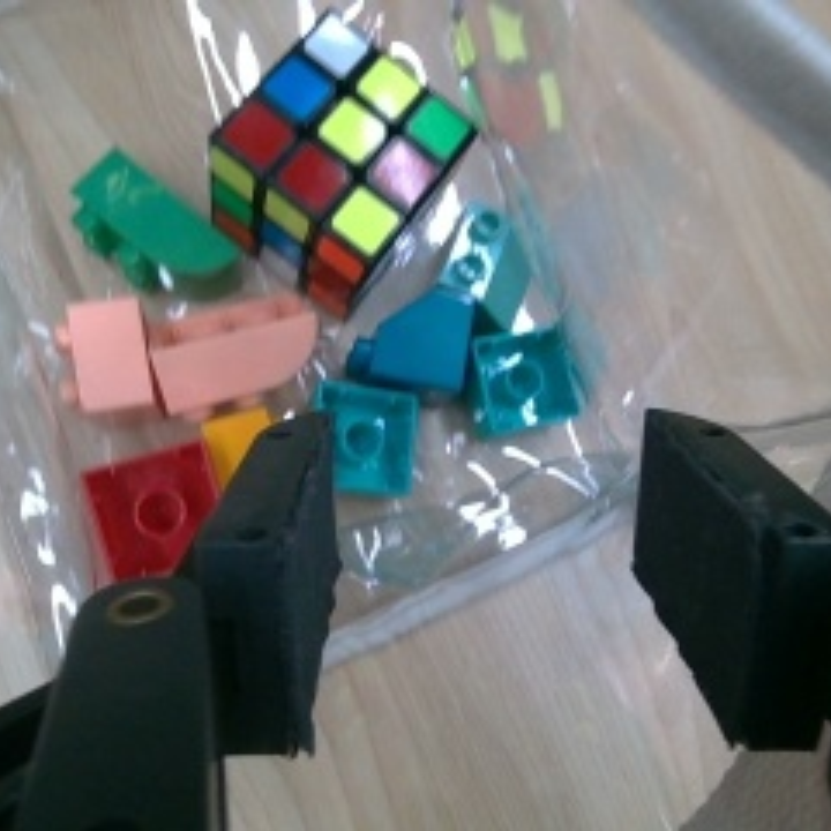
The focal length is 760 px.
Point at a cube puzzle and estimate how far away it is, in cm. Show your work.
Position in the image: (337, 150)
Opposite edges: (259, 250), (401, 67)
Span in pixels = sqrt((401 - 259)^2 + (250 - 67)^2) = 232 px
Actual span: about 6.8 cm
Depth = focal length * actual span / span in pixels = 760 * 6.8 / 232 = 22.3 cm
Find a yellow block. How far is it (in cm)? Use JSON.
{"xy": [230, 424], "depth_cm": 21.3}
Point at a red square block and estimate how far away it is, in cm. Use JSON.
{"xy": [154, 493], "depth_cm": 21.1}
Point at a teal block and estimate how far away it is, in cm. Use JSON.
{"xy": [489, 271], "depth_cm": 24.2}
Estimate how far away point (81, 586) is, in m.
0.23
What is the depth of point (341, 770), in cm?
23.7
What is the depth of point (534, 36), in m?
0.29
